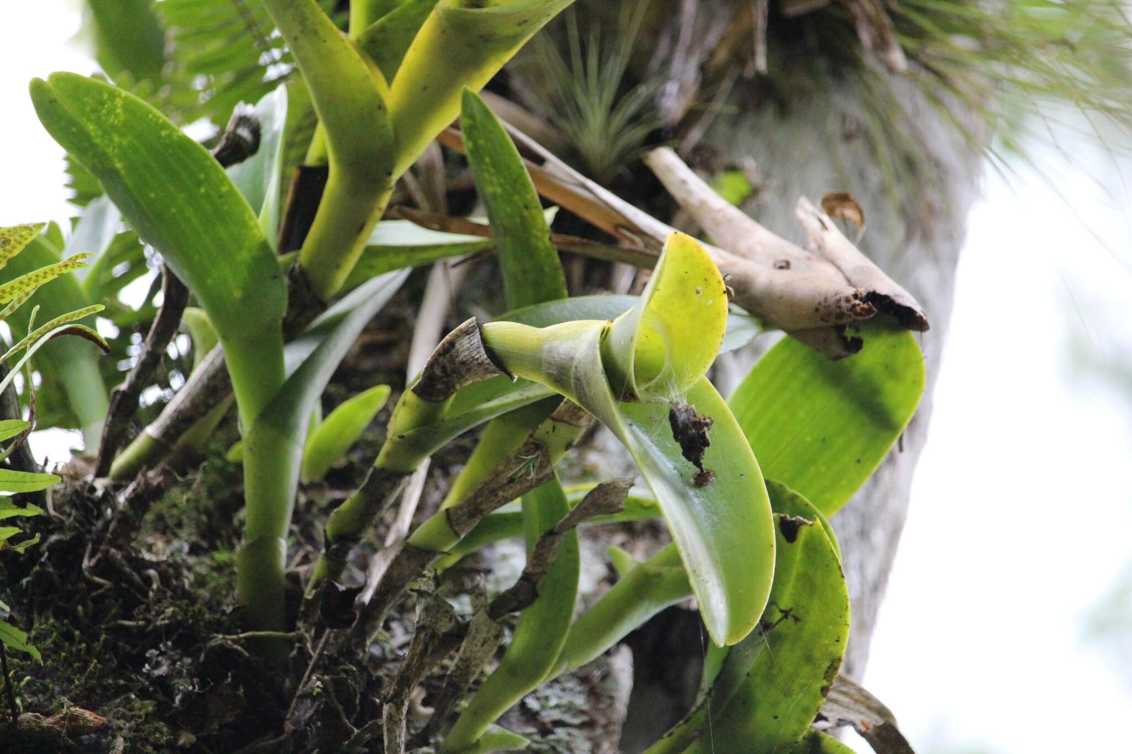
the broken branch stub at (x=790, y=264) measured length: 10.1 cm
